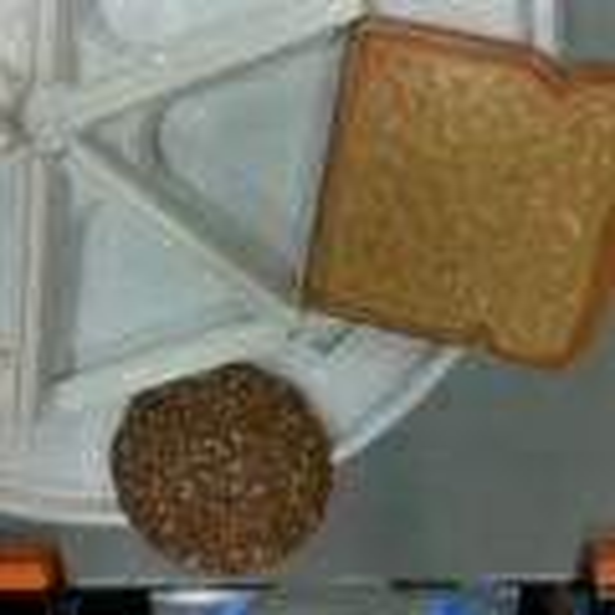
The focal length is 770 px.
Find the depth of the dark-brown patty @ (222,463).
Approx. 10 inches.
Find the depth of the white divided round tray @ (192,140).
Approx. 9 inches.
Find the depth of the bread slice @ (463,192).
Approx. 8 inches.
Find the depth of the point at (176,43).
Approx. 8 inches.
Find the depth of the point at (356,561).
Approx. 15 inches.
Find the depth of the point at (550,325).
Approx. 8 inches.
